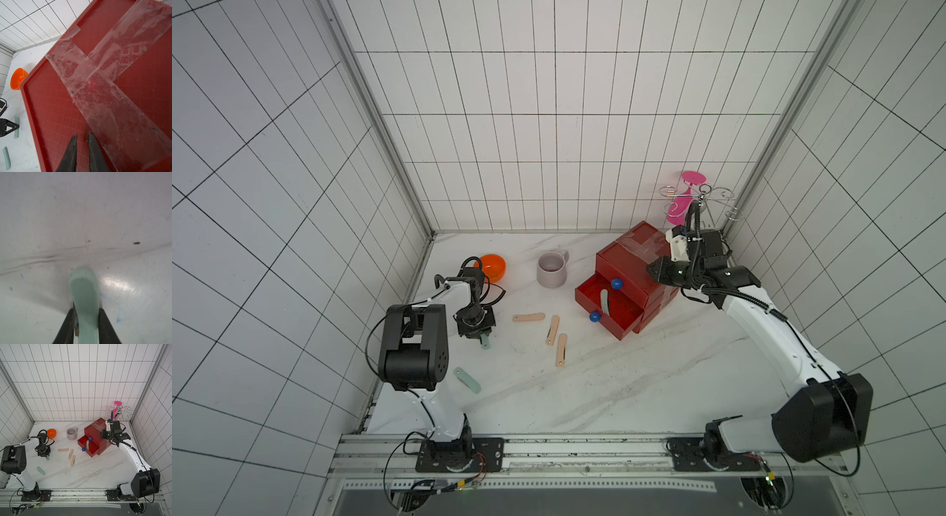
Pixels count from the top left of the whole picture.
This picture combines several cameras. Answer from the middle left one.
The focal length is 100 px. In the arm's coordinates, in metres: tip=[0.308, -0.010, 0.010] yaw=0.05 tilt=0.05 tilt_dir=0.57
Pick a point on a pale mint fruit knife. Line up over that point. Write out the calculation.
Pale mint fruit knife: pixel (84, 291)
Where the gripper would land: (82, 312)
Error right in the image: about 0.002 m
Error up in the image: about 0.031 m
Image right, in the arm's axes = (cos(yaw), sin(yaw)) = (cos(0.05), sin(0.05)) = (0.999, 0.050)
Image up, in the arm's axes = (-sin(yaw), cos(yaw)) = (-0.050, 0.999)
Move = error right * image right + error up * image up = 0.002 * (0.999, 0.050) + 0.031 * (-0.050, 0.999) = (0.000, 0.031) m
Target = tip + move = (0.308, -0.010) + (0.000, 0.031) = (0.308, 0.021) m
Distance to move = sqrt(0.000^2 + 0.031^2) = 0.031 m
Lined up before the move (within 0.02 m)? 0.031 >= 0.02, so no
